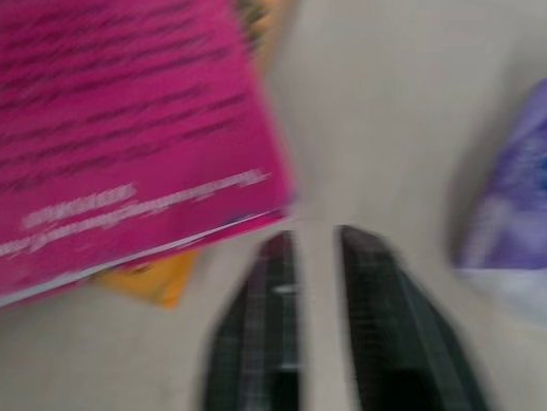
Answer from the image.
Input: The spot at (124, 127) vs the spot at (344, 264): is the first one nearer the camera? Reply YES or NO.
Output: NO
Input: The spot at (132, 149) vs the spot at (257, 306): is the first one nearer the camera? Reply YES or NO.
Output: NO
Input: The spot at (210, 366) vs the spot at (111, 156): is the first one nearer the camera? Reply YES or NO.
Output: YES
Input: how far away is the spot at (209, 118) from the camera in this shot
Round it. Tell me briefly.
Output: It's roughly 5 inches from the lens.
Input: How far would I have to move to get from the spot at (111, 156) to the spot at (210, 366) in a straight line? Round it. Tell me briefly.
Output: It's about 3 inches.
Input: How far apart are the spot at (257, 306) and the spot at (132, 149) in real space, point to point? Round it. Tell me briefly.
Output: I get 3 inches.
